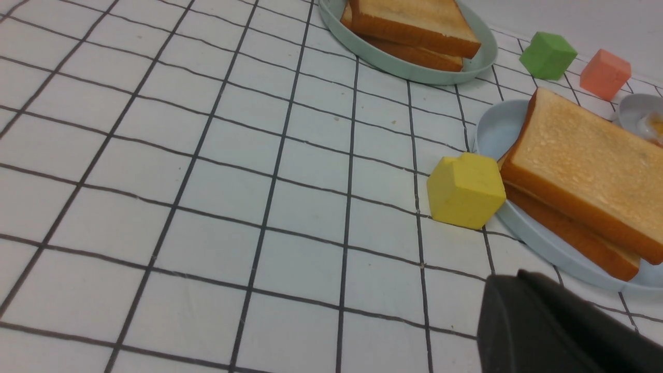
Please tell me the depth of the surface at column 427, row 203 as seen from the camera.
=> Approx. 31.6 cm
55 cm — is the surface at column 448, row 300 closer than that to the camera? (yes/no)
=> Yes
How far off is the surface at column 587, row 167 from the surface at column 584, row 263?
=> Approx. 7.1 cm
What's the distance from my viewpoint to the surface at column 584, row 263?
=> Approx. 30.3 cm
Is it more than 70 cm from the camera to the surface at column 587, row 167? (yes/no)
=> No
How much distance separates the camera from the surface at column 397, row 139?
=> Approx. 35.5 cm
